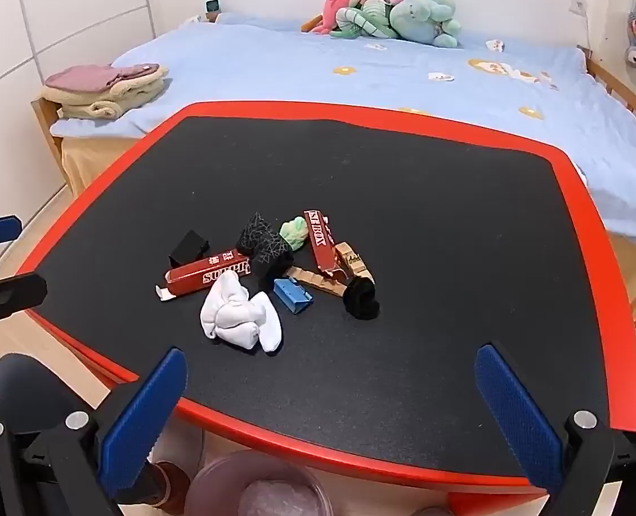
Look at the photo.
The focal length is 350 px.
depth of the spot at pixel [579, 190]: 15.0 inches.
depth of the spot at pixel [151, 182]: 17.5 inches.
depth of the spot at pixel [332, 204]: 15.1 inches.
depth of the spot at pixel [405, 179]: 16.1 inches.
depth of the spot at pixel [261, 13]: 56.7 inches.
